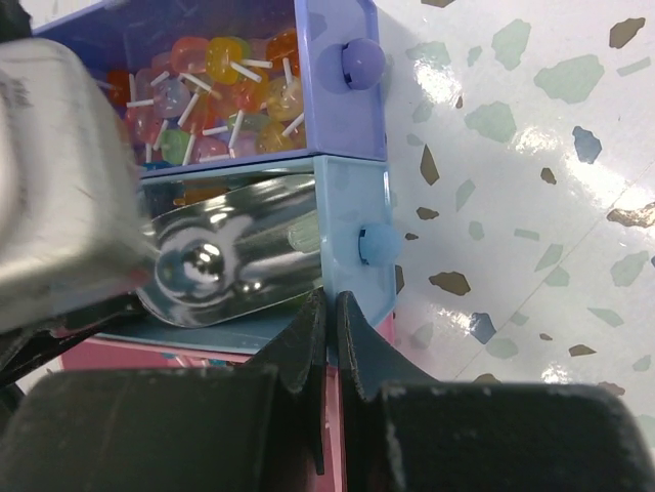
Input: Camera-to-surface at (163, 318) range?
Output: approximately 19.8 cm
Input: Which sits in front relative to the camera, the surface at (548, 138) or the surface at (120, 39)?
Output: the surface at (548, 138)
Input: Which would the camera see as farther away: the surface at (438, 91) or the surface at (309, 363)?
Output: the surface at (438, 91)
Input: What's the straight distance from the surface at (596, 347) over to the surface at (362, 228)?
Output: approximately 11.7 cm
